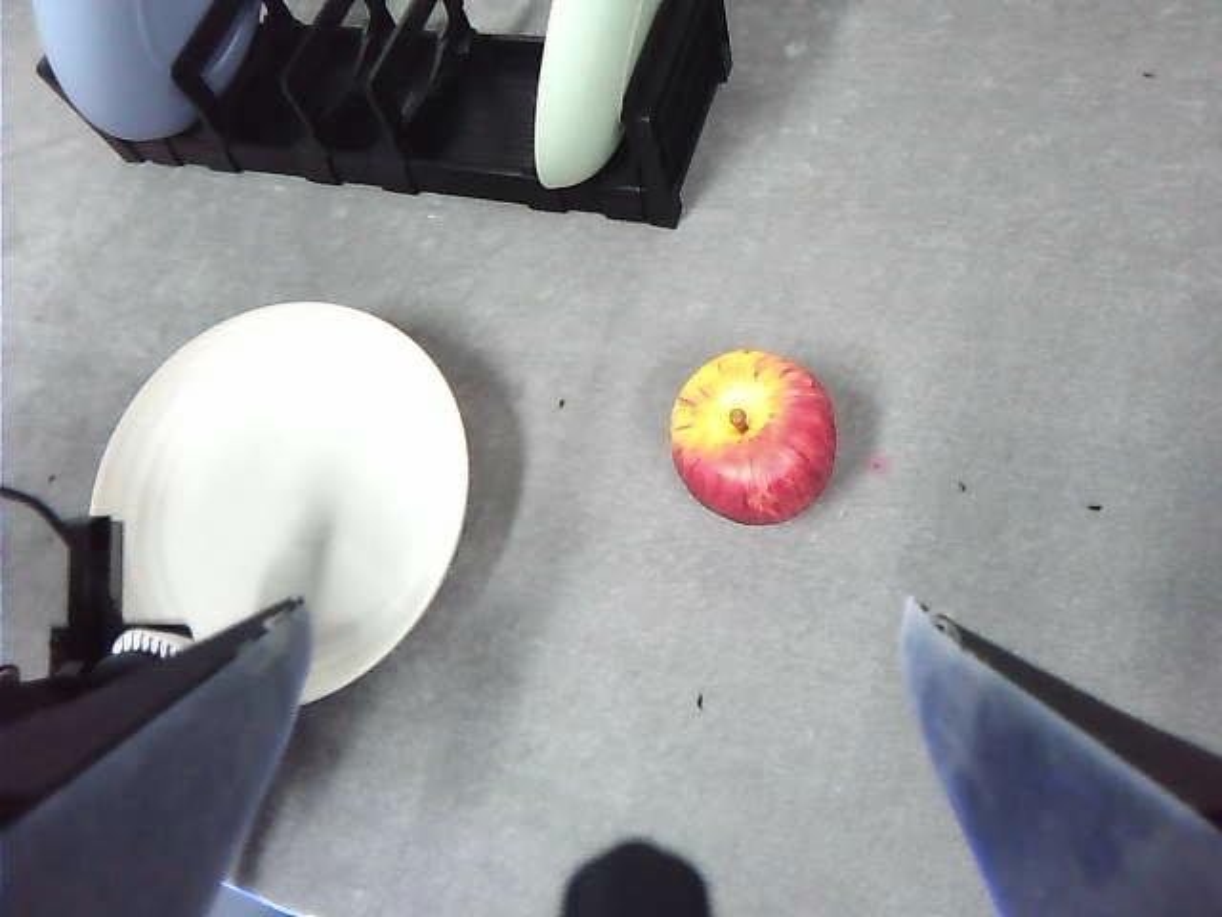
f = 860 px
Prompt: Hey, how wide's the apple near [755, 436]?
Response: My estimate is 0.066 meters.

Prompt: Estimate how far from the lens the apple near [755, 436] is.
Response: It's about 0.346 meters away.

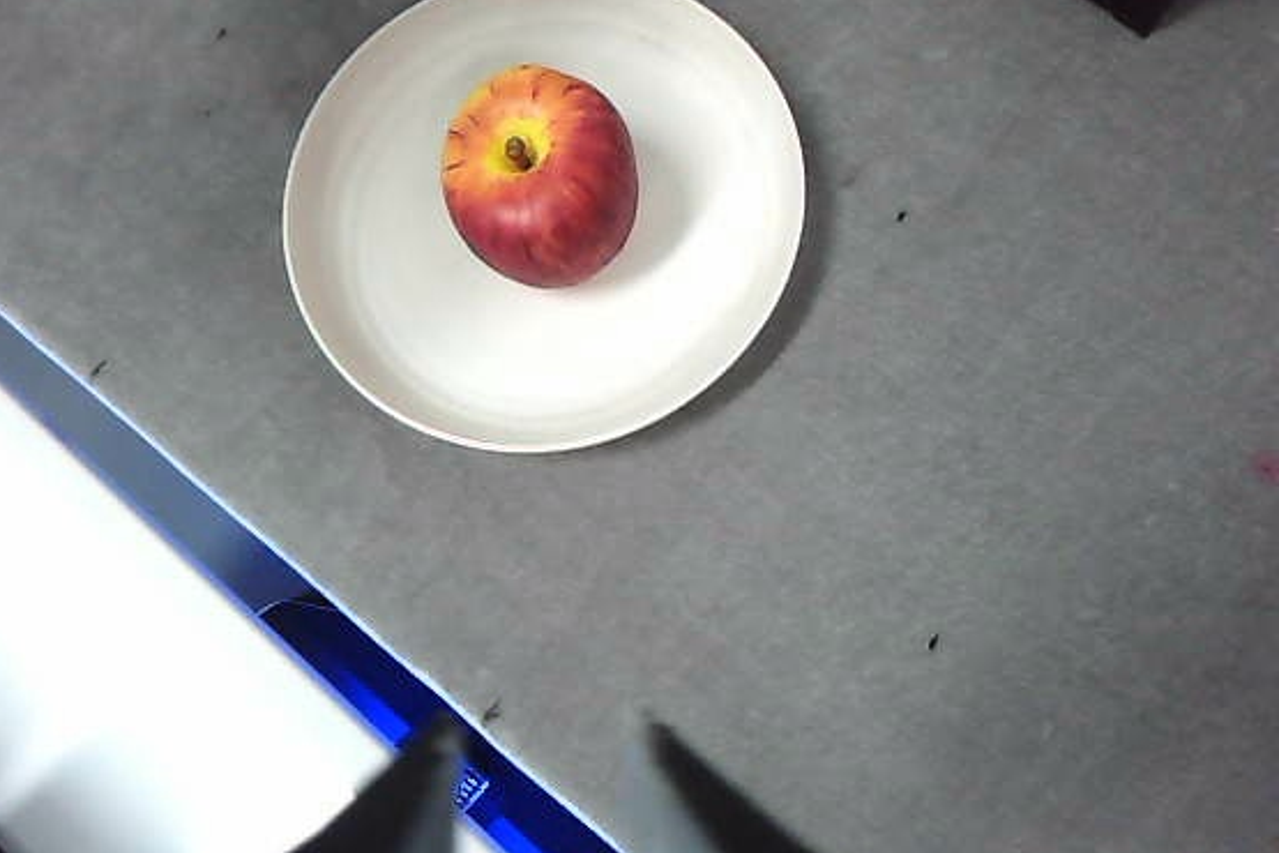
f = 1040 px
Prompt: Estimate how far from the lens the apple near [542, 176] is.
Response: It's about 0.358 meters away.

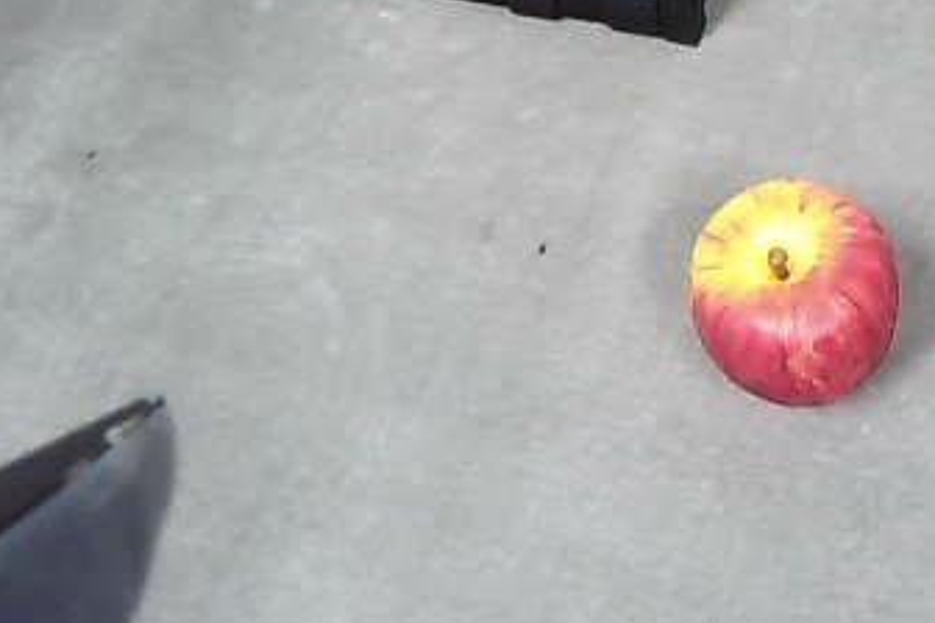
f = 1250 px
Prompt: Estimate how far from the lens the apple near [794, 293] is.
Response: It's about 0.397 meters away.

